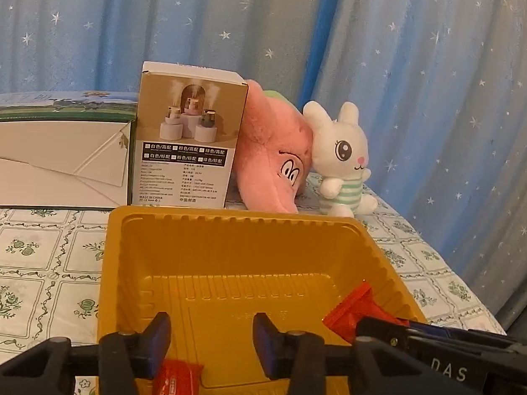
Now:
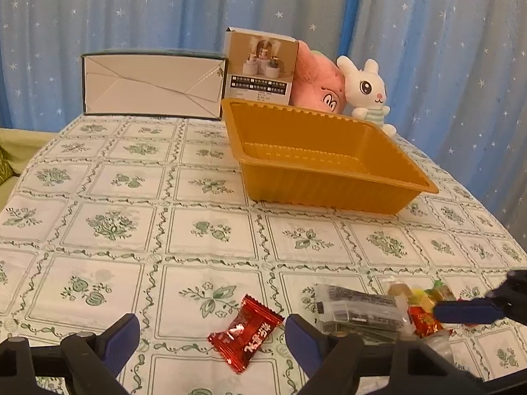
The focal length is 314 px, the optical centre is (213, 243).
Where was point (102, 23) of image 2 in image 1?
[8, 52]
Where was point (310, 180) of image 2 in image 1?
out of view
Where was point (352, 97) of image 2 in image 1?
[323, 163]
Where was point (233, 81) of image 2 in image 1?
[146, 151]
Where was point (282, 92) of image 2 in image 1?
[221, 162]
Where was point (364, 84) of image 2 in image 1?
[342, 145]
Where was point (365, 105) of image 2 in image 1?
[340, 175]
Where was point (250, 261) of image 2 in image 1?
out of view
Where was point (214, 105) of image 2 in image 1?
[117, 191]
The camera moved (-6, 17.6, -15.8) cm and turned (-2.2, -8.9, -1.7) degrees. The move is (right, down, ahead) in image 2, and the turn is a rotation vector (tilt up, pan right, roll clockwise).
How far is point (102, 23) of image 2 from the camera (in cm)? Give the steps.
In image 1: (8, 52)
Lens distortion: too large to triangulate
Depth by eye ~ 75.4 cm
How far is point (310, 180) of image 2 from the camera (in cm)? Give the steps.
In image 1: out of view, so can't triangulate
Depth by eye ~ 32.3 cm
